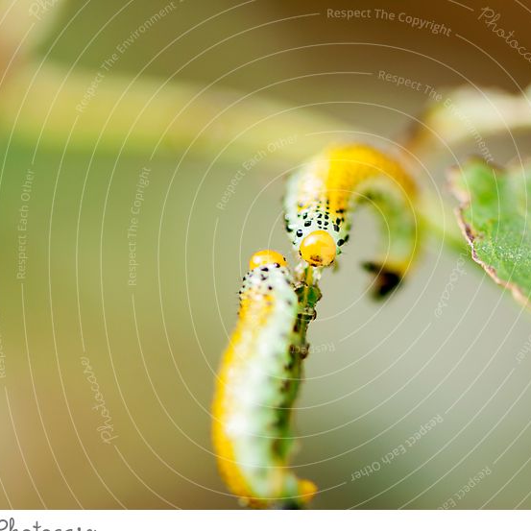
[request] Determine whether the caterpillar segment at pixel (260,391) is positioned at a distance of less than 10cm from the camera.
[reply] yep
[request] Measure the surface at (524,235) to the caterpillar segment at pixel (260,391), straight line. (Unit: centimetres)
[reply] 2.0cm or so.
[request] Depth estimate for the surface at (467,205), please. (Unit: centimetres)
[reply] Estimated at 7.1cm.
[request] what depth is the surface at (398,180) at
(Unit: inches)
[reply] Looks like 3.0in.
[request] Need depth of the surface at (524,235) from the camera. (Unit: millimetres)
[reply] I'd say 69mm.
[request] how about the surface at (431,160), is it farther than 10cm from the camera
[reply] nope
